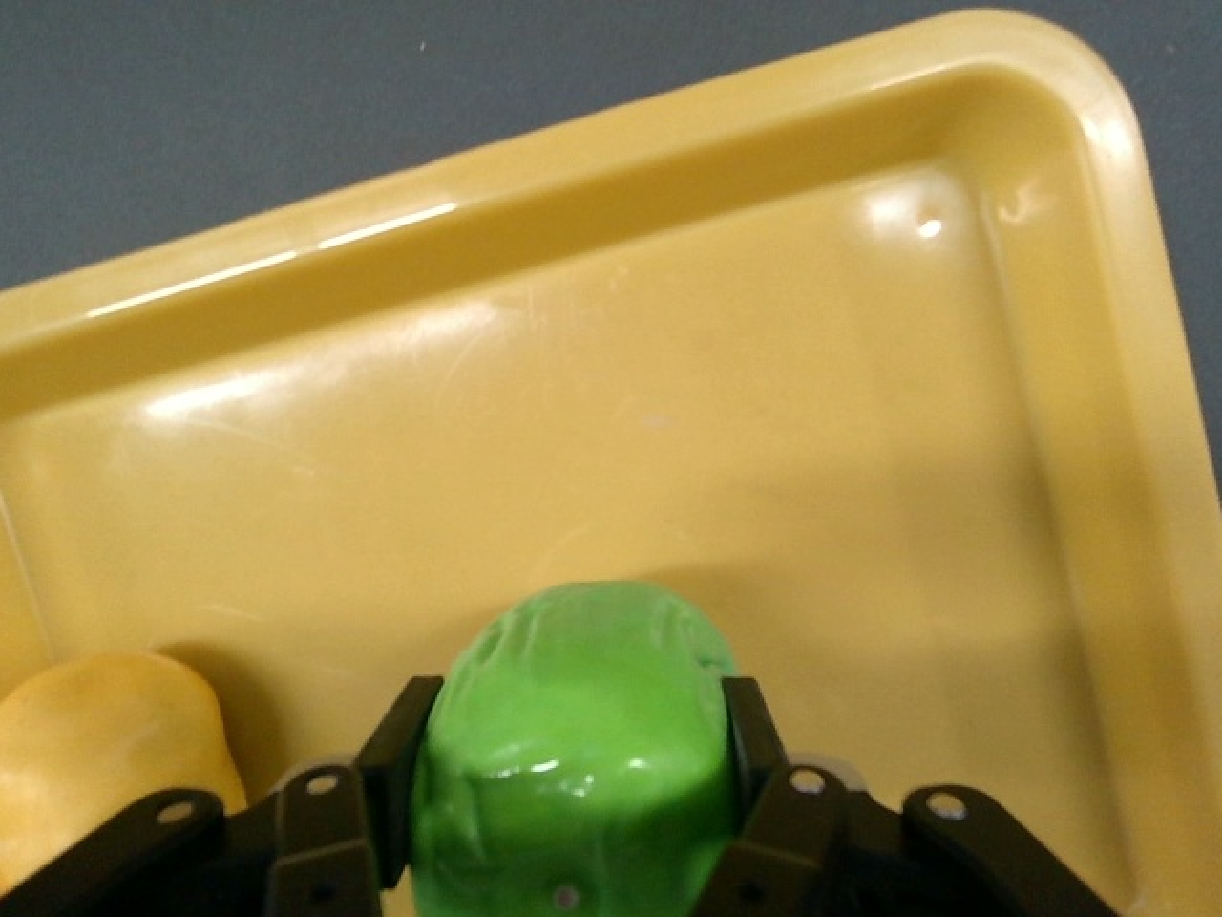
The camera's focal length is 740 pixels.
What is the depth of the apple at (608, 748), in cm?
12.8
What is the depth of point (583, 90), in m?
0.192
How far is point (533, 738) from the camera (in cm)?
12.2
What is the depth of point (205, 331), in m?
0.191
